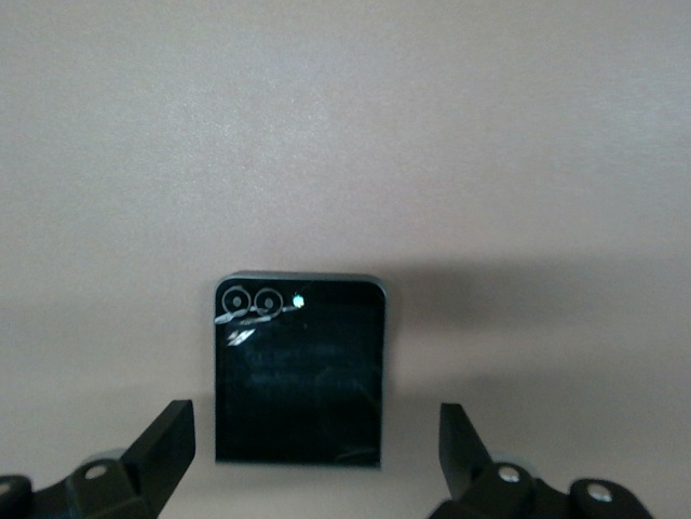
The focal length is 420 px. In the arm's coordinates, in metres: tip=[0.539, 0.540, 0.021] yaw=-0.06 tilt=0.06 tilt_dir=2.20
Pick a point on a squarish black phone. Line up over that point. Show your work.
Squarish black phone: at (300, 369)
Spot straight below the gripper: (324, 396)
Gap right in the image: about -0.011 m
Gap up in the image: about 0.012 m
Image right, in the arm's axes = (cos(yaw), sin(yaw)) = (cos(-0.06), sin(-0.06)) = (0.998, -0.060)
Image up, in the arm's axes = (-sin(yaw), cos(yaw)) = (0.060, 0.998)
Move = gap right * image right + gap up * image up = -0.011 * (0.998, -0.060) + 0.012 * (0.060, 0.998) = (-0.010, 0.013) m
Goal = tip + move = (0.539, 0.540) + (-0.010, 0.013) = (0.529, 0.553) m
Distance to move = sqrt((-0.010)^2 + 0.013^2) = 0.016 m
Lined up before moving (within 0.02 m)? 0.016 < 0.02, so yes
